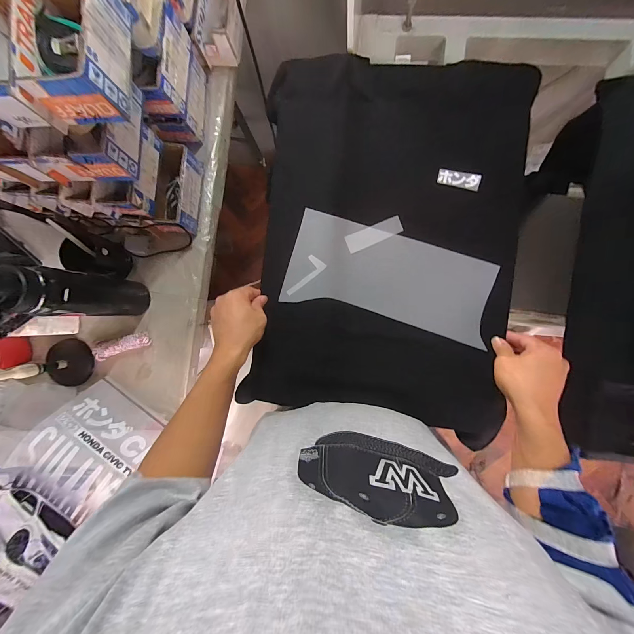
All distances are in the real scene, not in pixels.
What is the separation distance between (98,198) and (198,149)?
0.797 feet

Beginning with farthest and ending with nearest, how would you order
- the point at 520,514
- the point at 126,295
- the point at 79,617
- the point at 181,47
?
the point at 126,295
the point at 181,47
the point at 520,514
the point at 79,617

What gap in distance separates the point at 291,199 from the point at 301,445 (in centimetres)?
37.3

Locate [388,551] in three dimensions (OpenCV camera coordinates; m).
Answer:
(0.046, 0.150, 0.183)

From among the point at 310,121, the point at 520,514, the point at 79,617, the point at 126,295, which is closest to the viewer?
the point at 79,617

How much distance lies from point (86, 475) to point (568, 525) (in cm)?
75.7

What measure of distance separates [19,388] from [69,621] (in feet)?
2.33

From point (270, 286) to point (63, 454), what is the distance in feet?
1.76

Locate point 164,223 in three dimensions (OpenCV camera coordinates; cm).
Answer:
(-31.6, -19.4, 59.2)

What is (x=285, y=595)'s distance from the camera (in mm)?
154

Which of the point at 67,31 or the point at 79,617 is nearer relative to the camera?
the point at 79,617

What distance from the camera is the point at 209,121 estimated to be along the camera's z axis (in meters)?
0.65

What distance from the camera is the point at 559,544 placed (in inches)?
11.68

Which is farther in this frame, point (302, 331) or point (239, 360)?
point (302, 331)

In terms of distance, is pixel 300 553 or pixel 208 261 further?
pixel 208 261

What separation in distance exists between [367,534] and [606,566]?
0.29 m

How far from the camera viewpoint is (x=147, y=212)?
21.56 inches

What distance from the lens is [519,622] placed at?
0.15 m

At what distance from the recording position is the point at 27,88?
1.117 ft

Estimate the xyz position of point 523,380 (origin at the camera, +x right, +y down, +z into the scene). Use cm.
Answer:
(26.1, 8.1, 36.2)

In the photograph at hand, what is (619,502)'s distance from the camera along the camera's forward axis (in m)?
1.30

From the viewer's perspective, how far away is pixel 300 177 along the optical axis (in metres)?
0.47

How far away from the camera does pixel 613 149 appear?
46.5 centimetres
